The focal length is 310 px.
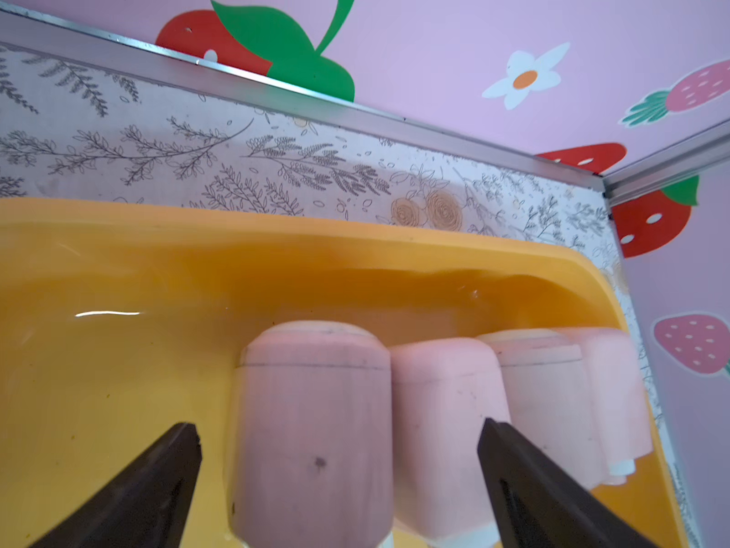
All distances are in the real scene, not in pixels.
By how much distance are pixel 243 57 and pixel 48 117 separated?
12.5 centimetres

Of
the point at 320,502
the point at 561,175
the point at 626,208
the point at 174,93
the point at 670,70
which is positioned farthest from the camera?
the point at 626,208

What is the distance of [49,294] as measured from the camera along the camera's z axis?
0.387 feet

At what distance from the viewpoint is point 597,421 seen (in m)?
0.15

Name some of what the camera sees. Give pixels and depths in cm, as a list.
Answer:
- yellow box (47, 247): 9.4 cm

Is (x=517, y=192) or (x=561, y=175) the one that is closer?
(x=517, y=192)

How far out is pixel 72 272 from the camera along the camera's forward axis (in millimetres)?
111

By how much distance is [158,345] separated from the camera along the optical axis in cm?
14.8

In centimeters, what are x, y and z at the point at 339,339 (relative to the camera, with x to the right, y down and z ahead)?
(-0.9, 2.0, 10.2)

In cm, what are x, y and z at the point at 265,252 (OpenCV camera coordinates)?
(-4.4, -0.9, 13.2)

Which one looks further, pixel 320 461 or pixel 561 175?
pixel 561 175

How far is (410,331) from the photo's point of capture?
22.2 centimetres

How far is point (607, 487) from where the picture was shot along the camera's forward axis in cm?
22.3

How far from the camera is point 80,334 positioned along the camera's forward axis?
133 millimetres

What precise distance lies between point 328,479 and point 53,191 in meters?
0.18

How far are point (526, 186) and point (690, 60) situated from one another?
145 mm

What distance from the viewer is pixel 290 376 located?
0.315 feet

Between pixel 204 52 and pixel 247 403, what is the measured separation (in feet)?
0.74
